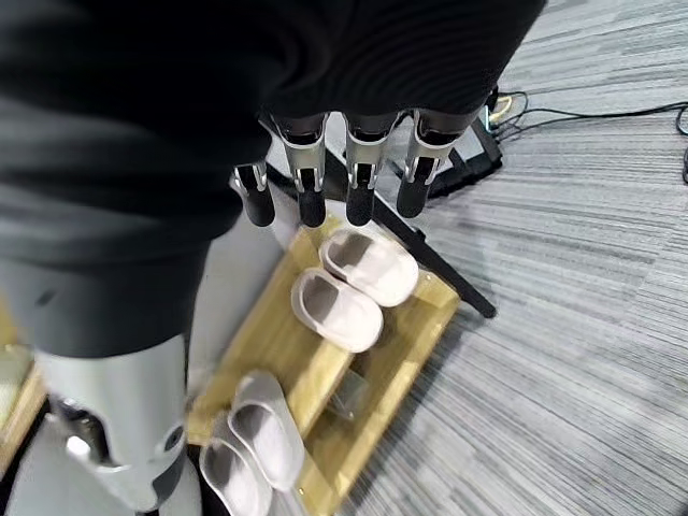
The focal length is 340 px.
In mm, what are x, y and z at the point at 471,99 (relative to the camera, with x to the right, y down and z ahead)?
(36, -43, 82)

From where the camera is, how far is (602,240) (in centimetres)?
65.8

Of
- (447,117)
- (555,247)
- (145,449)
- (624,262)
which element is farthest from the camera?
(555,247)

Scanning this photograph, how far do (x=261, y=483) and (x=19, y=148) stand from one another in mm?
600

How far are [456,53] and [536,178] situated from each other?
92.7 cm

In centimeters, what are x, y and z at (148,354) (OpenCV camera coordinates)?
(-3.3, 1.5, 6.3)

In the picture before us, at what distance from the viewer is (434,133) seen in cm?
11.8

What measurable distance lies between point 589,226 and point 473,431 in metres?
0.478

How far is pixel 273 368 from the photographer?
68.6 cm

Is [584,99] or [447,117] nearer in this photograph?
[447,117]

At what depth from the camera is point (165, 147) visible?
5.0 centimetres

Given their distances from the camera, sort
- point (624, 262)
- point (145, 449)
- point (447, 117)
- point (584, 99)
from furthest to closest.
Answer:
1. point (584, 99)
2. point (624, 262)
3. point (447, 117)
4. point (145, 449)

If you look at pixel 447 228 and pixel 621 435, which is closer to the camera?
pixel 621 435

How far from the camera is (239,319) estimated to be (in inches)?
29.71

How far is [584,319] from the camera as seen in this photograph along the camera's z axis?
24.38 inches

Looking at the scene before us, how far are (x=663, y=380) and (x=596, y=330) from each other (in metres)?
0.117

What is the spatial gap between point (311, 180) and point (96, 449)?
0.128m

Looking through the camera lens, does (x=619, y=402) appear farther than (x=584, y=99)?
No

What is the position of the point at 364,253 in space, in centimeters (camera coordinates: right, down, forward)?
(7.2, -3.9, 59.8)

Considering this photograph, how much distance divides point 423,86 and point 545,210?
0.856m

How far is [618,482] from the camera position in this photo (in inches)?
19.11

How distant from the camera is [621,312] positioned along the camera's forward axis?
583mm

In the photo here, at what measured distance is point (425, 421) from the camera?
2.419 feet
